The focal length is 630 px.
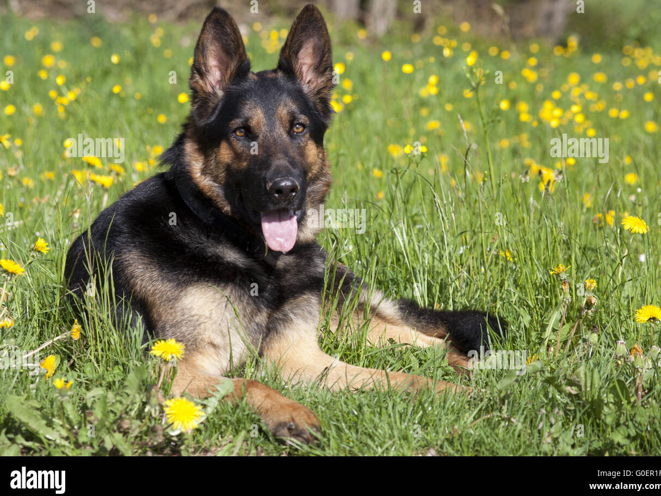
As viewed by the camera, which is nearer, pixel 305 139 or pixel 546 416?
pixel 546 416

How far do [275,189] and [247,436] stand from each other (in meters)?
1.19

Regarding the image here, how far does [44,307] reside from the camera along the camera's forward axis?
136 inches

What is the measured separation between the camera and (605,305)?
3452mm

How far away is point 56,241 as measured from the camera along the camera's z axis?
3893mm

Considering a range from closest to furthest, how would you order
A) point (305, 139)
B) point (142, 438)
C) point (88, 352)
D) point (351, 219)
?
point (142, 438) < point (88, 352) < point (305, 139) < point (351, 219)

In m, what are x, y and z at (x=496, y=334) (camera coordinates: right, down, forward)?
(0.89, 0.46, 3.37)

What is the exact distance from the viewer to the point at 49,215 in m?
4.51

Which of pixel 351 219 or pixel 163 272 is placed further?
pixel 351 219

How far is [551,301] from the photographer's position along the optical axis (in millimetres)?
3586

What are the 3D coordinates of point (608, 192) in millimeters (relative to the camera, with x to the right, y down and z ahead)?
(1607, -319, 3643)

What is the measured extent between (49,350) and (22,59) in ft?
25.4

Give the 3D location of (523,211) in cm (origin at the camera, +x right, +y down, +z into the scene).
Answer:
(124, -23, 403)

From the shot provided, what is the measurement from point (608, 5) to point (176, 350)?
81.6 ft

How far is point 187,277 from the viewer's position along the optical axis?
3.10 metres

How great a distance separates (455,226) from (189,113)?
179 centimetres

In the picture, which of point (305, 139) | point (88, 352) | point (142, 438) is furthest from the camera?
point (305, 139)

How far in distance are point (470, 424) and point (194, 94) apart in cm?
225

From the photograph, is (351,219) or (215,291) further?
(351,219)

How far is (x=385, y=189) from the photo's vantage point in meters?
5.02

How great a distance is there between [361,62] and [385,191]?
18.2ft

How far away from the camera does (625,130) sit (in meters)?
7.79

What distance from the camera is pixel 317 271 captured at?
360 centimetres
